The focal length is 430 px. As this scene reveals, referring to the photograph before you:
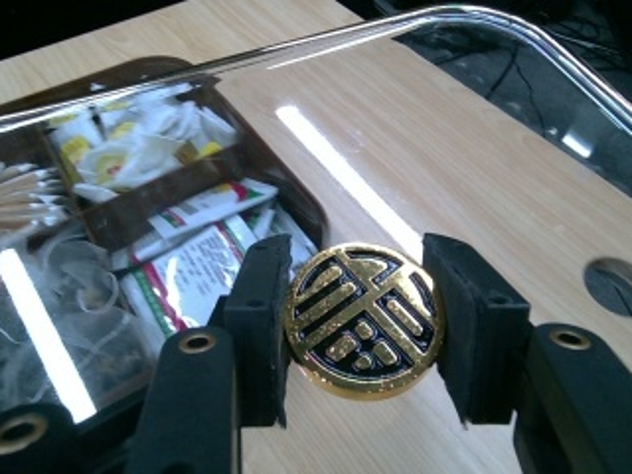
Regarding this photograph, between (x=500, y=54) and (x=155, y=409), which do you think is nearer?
(x=155, y=409)

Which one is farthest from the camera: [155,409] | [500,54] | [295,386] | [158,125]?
[500,54]

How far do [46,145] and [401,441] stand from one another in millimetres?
337

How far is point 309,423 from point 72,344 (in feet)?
0.45

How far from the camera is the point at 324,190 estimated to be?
35.7 centimetres

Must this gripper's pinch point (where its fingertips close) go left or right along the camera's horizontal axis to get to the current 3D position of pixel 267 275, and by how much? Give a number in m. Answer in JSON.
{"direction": "left", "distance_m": 0.019}

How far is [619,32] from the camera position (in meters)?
1.37

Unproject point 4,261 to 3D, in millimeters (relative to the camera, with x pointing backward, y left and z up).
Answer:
(-253, 183, -15)

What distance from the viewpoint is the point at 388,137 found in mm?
395

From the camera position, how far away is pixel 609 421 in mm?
51

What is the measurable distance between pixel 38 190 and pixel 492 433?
0.34 metres

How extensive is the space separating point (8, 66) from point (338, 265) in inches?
20.67

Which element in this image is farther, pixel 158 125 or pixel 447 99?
pixel 447 99

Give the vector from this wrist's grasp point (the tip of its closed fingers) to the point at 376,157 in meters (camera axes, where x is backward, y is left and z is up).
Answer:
(-0.267, -0.044, 0.077)

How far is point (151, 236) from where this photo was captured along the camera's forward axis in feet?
0.89

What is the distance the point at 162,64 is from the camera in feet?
1.18

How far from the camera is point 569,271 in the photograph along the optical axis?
0.32 metres

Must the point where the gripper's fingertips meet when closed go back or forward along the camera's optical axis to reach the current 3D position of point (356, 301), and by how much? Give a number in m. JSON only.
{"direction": "back", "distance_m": 0.024}

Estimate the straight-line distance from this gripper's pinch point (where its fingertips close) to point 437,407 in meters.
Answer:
0.19

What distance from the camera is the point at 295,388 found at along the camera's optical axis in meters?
0.27

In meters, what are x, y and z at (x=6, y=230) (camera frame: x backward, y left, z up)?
(-0.267, 0.193, 0.004)

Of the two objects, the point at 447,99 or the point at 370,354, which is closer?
the point at 370,354

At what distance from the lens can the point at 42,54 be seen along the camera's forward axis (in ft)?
1.53

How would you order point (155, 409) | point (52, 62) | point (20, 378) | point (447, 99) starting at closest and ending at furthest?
point (155, 409), point (20, 378), point (447, 99), point (52, 62)

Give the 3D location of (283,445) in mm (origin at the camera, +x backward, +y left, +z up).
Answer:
(-247, 19, -120)

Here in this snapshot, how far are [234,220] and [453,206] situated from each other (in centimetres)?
18.1

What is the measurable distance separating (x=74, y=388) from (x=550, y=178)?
37.9 centimetres
